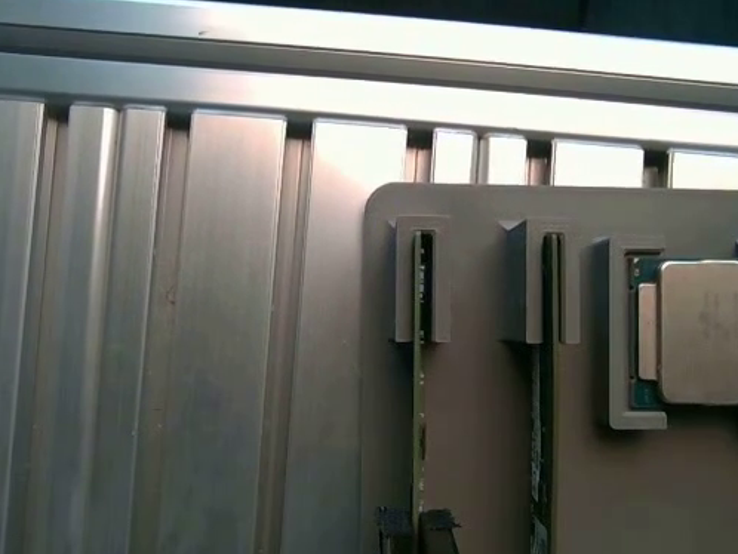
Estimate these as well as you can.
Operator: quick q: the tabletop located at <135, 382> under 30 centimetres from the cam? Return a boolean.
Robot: true
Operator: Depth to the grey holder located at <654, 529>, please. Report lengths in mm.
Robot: 177 millimetres
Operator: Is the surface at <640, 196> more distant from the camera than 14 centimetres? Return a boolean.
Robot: true
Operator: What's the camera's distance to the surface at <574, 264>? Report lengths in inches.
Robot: 6.3 inches
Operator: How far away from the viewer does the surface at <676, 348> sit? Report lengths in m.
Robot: 0.167 metres
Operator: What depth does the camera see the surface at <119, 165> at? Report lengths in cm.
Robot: 19.3 centimetres
